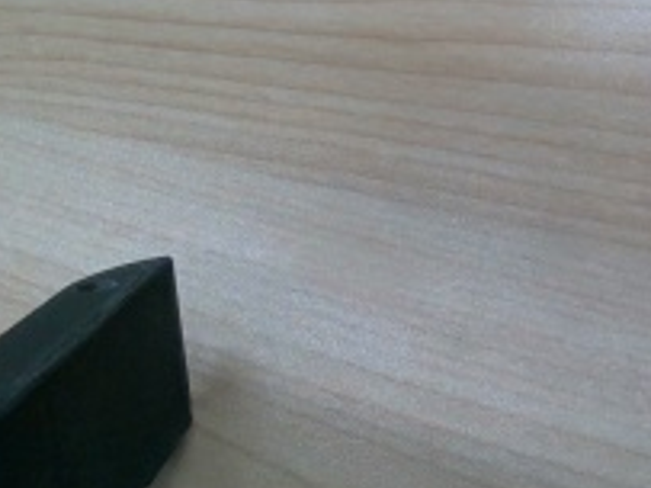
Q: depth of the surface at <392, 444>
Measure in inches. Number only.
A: 3.8
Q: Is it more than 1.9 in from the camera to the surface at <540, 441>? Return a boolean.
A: True
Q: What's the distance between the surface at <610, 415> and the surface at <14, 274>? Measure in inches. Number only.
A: 3.7
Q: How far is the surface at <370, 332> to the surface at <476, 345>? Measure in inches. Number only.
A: 0.6
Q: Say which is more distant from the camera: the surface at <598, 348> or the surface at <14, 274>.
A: surface at <14, 274>
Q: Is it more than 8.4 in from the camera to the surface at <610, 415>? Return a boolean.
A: False
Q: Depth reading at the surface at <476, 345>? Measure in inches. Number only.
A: 4.0
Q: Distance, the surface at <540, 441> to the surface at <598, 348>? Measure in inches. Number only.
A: 0.6
